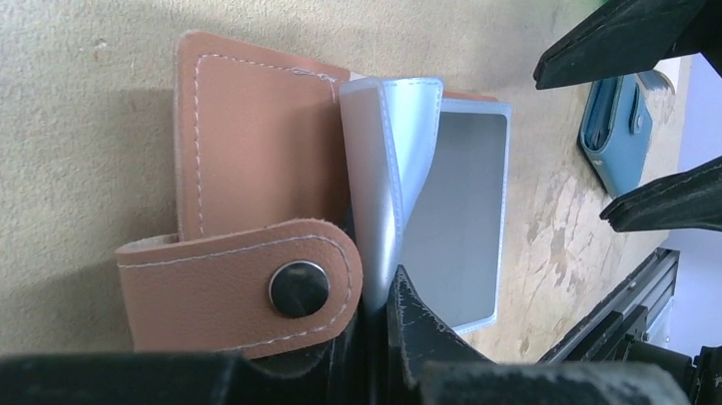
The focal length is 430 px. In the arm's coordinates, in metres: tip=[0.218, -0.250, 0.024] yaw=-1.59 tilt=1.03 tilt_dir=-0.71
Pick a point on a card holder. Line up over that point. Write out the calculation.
Card holder: pixel (615, 132)
Going straight down, the gripper lands at: (346, 263)
Gap right in the image ≈ 0.231 m
Gap up in the image ≈ 0.054 m
Image right, in the arm's axes = (cos(yaw), sin(yaw)) = (cos(-1.59), sin(-1.59)) = (-0.019, -1.000)
Image up, in the arm's axes = (-sin(yaw), cos(yaw)) = (1.000, -0.019)
Move = gap right × image right + gap up × image up = 0.231 × (-0.019, -1.000) + 0.054 × (1.000, -0.019) = (0.050, -0.232) m
New position = tip + move = (0.218, -0.250) + (0.050, -0.232) = (0.268, -0.482) m
Length of the move = √(0.050² + (-0.232)²) = 0.237 m
Lined up already (within 0.02 m)? 0.237 ≥ 0.02, so no
